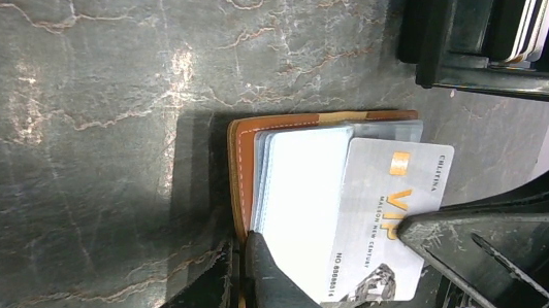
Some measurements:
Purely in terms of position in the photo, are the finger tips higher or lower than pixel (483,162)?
Lower.
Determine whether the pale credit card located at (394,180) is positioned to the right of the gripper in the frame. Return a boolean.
True
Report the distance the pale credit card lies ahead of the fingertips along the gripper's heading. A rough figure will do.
5 cm.
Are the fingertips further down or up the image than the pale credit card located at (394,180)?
Down.
